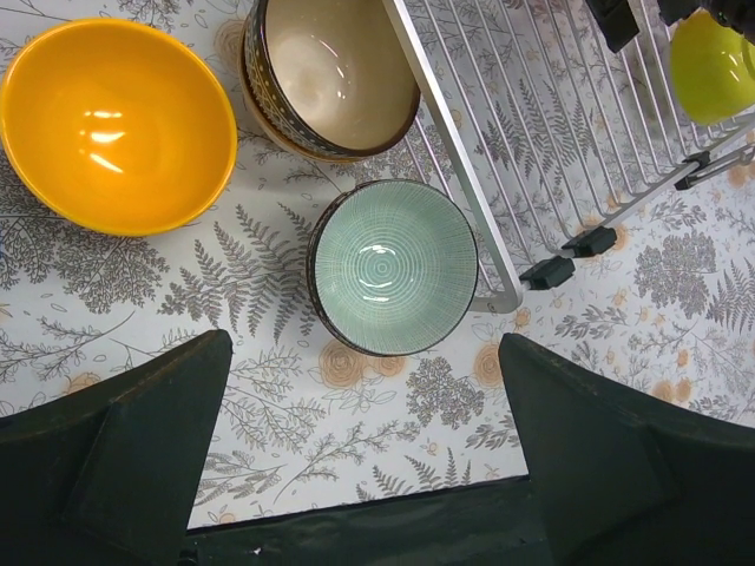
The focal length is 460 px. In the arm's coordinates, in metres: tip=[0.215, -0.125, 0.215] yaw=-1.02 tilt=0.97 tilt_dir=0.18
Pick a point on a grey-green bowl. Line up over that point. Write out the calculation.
Grey-green bowl: at (392, 265)
Where the gripper would land: (237, 313)
Offset right in the image ≈ 0.095 m
Offset up in the image ≈ 0.033 m
Image right, in the arm's axes = (cos(yaw), sin(yaw)) = (cos(-1.02), sin(-1.02)) = (0.523, -0.852)
Image up, in the arm's axes = (-sin(yaw), cos(yaw)) = (0.852, 0.523)
Move = offset right × image right + offset up × image up = 0.095 × (0.523, -0.852) + 0.033 × (0.852, 0.523) = (0.078, -0.064) m
New position = tip + move = (0.215, -0.125) + (0.078, -0.064) = (0.293, -0.189) m
Length of the move = √(0.078² + (-0.064)²) = 0.101 m
Already lined up (within 0.02 m)? 0.101 ≥ 0.02, so no
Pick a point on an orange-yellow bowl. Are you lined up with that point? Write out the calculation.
Orange-yellow bowl: at (116, 124)
Where the gripper would land: (237, 313)
Offset right in the image ≈ -0.076 m
Offset up in the image ≈ 0.112 m
Image right, in the arm's axes = (cos(yaw), sin(yaw)) = (cos(-1.02), sin(-1.02)) = (0.523, -0.852)
Image up, in the arm's axes = (-sin(yaw), cos(yaw)) = (0.852, 0.523)
Move = offset right × image right + offset up × image up = -0.076 × (0.523, -0.852) + 0.112 × (0.852, 0.523) = (0.056, 0.123) m
New position = tip + move = (0.215, -0.125) + (0.056, 0.123) = (0.271, -0.002) m
Length of the move = √(0.056² + 0.123²) = 0.135 m
Lined up (within 0.02 m)? 0.135 ≥ 0.02, so no
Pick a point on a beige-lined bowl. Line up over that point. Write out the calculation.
Beige-lined bowl: at (332, 71)
Where the gripper would land: (237, 313)
Offset right in the image ≈ 0.050 m
Offset up in the image ≈ 0.161 m
Image right, in the arm's axes = (cos(yaw), sin(yaw)) = (cos(-1.02), sin(-1.02)) = (0.523, -0.852)
Image up, in the arm's axes = (-sin(yaw), cos(yaw)) = (0.852, 0.523)
Move = offset right × image right + offset up × image up = 0.050 × (0.523, -0.852) + 0.161 × (0.852, 0.523) = (0.163, 0.042) m
New position = tip + move = (0.215, -0.125) + (0.163, 0.042) = (0.378, -0.083) m
Length of the move = √(0.163² + 0.042²) = 0.168 m
Already lined up (within 0.02 m)? 0.168 ≥ 0.02, so no
